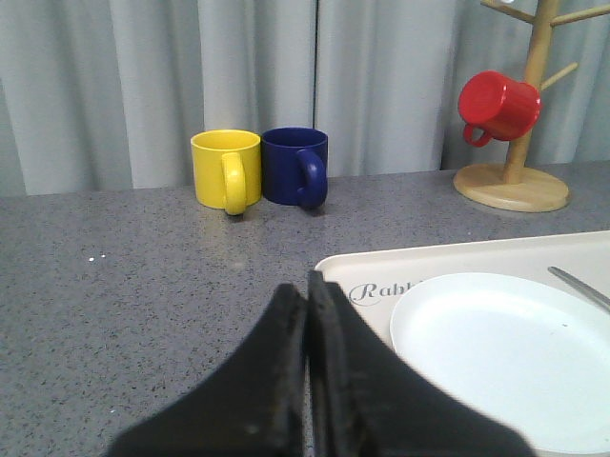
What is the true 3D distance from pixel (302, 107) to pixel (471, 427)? Around 61.6 cm
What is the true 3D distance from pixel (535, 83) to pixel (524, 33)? Around 11.4 cm
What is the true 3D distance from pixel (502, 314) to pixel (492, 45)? Around 43.1 cm
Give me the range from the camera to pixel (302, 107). Around 65.2 cm
